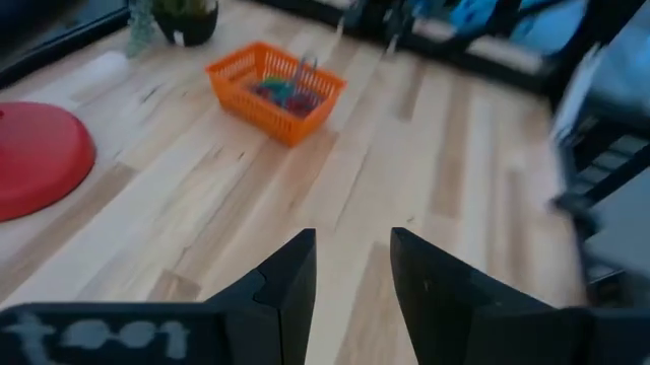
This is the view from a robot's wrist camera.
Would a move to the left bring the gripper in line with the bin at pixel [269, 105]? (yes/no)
Yes
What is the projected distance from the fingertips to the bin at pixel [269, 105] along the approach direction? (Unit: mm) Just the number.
298
